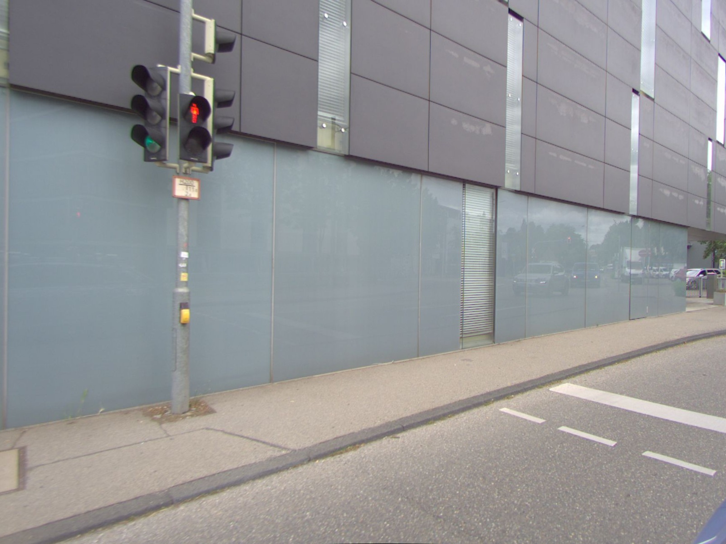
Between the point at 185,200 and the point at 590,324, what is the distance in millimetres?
9288

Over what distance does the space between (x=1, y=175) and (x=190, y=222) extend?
5.22 ft

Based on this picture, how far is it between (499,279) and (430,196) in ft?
7.61

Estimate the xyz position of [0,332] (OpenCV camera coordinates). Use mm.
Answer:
(-3120, 497, 4059)

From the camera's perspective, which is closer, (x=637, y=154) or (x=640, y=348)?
(x=640, y=348)

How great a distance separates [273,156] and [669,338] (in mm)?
8024

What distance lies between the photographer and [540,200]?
906 cm

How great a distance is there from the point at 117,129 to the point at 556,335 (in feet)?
26.6

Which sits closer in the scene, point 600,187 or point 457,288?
point 457,288

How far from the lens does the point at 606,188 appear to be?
10361 millimetres

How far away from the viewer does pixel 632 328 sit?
31.9 ft

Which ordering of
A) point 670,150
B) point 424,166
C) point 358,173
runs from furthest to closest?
point 670,150
point 424,166
point 358,173

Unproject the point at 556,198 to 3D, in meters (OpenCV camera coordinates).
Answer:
(4.12, -1.51, 9.39)

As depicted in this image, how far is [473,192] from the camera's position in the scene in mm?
7913

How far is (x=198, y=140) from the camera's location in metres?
4.35

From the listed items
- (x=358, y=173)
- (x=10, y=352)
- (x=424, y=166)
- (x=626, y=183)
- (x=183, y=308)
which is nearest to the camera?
(x=10, y=352)

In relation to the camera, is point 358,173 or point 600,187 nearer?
point 358,173

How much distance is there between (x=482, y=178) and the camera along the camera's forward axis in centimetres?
777

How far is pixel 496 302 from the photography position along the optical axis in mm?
8385

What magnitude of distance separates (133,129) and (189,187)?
26.4 inches

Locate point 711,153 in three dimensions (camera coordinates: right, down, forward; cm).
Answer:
(1256, -410, 1558)

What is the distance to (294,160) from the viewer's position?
5.69 meters

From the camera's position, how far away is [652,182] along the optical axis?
12.2 meters
